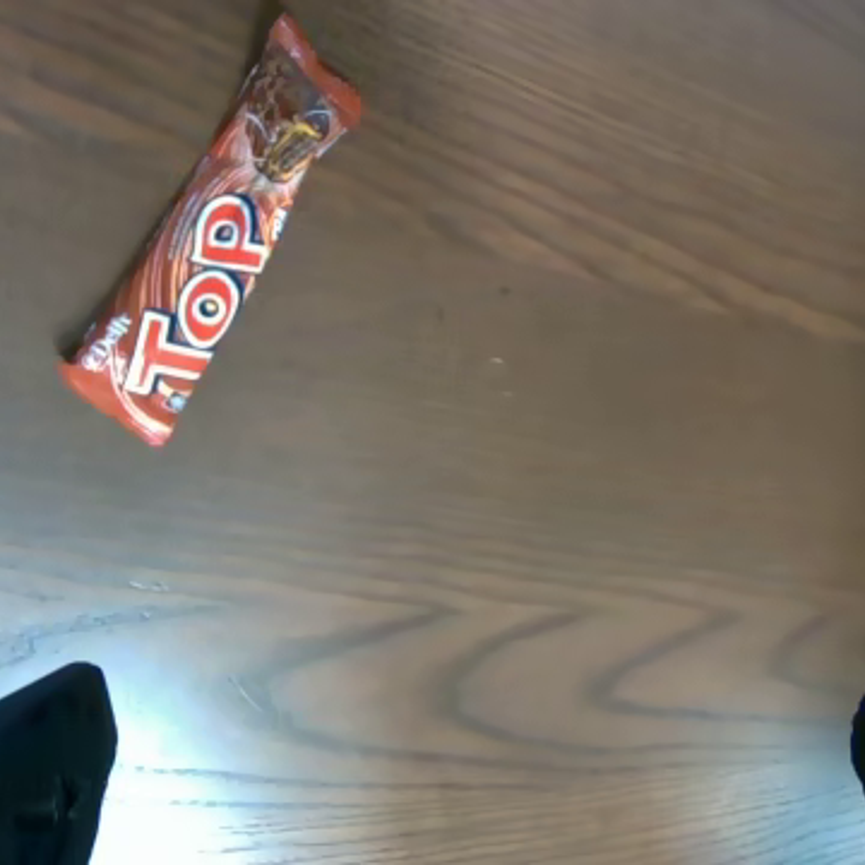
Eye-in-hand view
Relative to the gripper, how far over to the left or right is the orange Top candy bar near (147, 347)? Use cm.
13.0 left
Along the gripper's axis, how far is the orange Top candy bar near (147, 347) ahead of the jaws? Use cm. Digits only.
21.5
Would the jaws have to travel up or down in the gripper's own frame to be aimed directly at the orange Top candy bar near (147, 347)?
down
